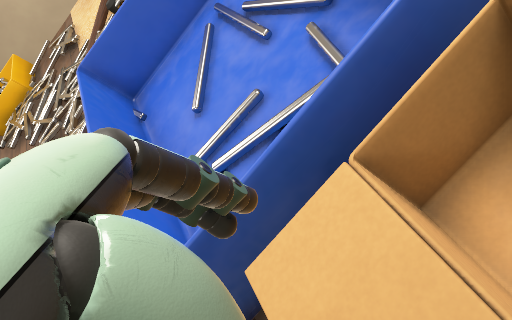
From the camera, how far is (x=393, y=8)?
35.7cm

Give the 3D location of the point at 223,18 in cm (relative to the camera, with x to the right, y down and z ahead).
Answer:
(-6.0, -25.9, 84.6)

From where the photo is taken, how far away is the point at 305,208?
35.3cm

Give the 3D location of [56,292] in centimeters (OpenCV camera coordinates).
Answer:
(-2.9, 1.9, 6.7)

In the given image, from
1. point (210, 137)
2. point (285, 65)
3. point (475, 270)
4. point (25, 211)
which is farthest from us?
point (210, 137)

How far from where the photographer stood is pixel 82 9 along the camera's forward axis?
168.0 cm

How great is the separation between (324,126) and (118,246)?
33.1 centimetres

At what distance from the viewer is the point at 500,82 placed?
0.365 m

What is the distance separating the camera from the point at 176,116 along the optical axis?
0.812 metres

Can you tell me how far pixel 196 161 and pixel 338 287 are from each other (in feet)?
0.614

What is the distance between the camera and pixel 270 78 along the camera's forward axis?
661mm

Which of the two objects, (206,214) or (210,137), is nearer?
(206,214)

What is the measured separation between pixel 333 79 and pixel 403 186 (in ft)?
0.356

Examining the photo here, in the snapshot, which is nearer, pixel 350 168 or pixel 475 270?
pixel 475 270

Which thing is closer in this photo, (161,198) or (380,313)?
(161,198)

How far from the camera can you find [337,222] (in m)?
0.326

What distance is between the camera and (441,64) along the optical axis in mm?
331

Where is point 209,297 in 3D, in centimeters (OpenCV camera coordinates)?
(-0.8, 2.4, 8.2)

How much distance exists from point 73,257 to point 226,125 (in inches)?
23.30

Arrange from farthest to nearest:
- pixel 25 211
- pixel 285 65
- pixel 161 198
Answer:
pixel 285 65, pixel 161 198, pixel 25 211

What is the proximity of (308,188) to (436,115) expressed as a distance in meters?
0.130

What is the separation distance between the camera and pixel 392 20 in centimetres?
36.2

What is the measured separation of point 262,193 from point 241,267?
89mm
